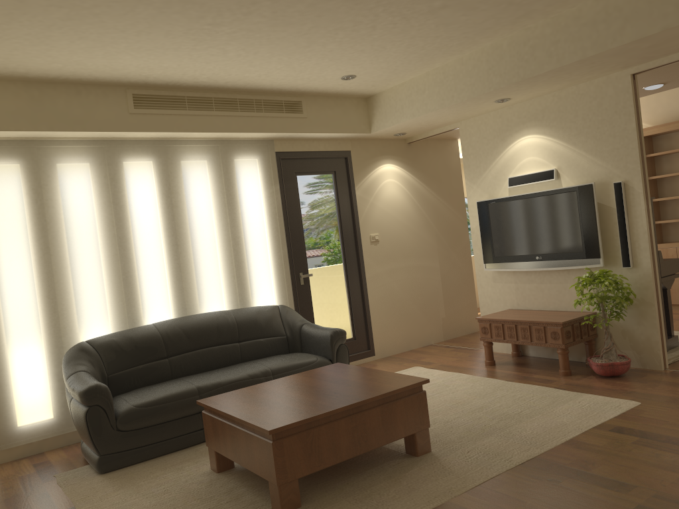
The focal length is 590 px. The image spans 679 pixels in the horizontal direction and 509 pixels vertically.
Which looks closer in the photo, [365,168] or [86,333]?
[86,333]

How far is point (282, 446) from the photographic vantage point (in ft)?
10.5

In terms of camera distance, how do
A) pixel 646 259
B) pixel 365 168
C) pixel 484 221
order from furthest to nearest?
pixel 365 168 → pixel 484 221 → pixel 646 259

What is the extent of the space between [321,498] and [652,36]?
3.79 meters

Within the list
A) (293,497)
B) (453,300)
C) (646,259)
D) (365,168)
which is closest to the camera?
(293,497)

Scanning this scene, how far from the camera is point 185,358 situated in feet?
16.8

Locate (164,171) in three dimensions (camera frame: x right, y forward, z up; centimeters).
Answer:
(-165, 555, 79)

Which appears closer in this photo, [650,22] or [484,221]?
[650,22]

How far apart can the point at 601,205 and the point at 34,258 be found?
16.2ft

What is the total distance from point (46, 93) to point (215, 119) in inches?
57.1

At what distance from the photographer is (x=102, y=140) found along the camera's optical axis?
5.24 metres

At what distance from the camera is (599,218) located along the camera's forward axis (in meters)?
5.36

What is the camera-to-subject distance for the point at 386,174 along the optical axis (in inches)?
281

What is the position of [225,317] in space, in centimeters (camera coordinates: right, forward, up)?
(-106, 547, -58)

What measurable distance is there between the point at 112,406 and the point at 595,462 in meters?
3.20

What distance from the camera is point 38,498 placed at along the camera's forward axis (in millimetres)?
3877

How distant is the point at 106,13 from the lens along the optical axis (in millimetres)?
3603

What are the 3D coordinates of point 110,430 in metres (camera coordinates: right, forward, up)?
(-1.63, 4.19, -1.25)

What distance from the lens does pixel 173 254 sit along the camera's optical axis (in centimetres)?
556

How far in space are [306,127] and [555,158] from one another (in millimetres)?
2509

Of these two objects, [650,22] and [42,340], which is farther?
[42,340]

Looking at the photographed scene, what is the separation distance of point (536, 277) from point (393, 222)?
190 centimetres

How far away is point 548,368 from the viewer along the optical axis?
5.59 metres
